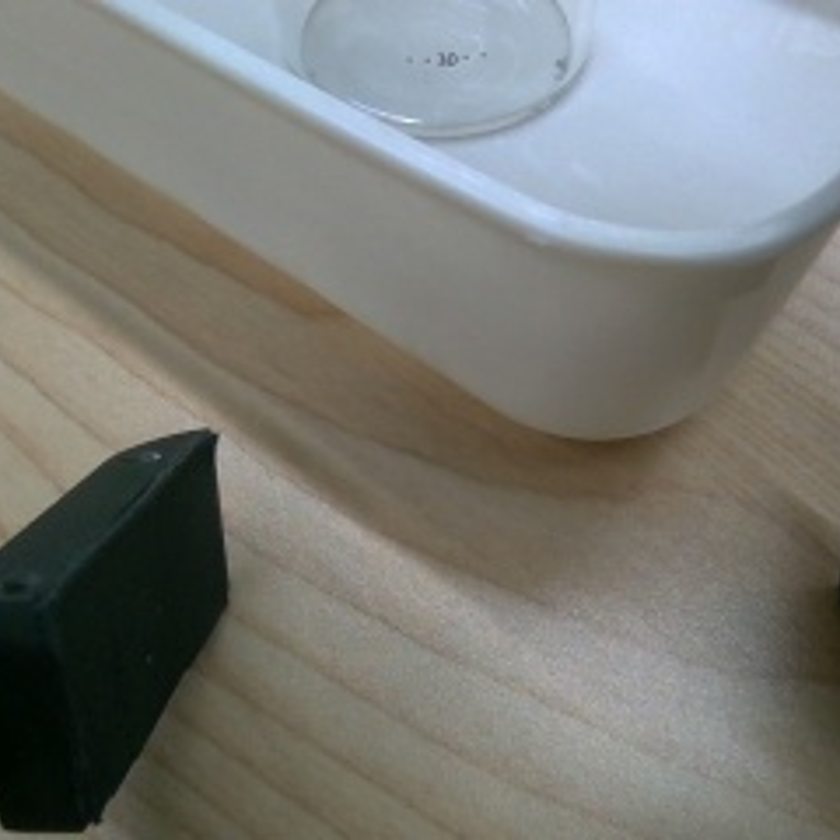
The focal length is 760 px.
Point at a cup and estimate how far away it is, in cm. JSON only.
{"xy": [453, 64], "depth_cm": 14.5}
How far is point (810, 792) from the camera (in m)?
0.089
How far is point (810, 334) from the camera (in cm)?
11.9
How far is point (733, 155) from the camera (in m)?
0.135
